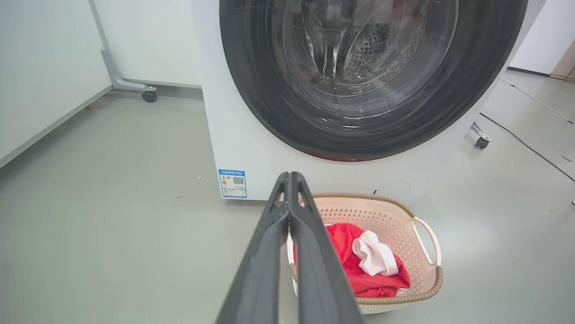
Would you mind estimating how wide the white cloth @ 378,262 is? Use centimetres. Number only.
7

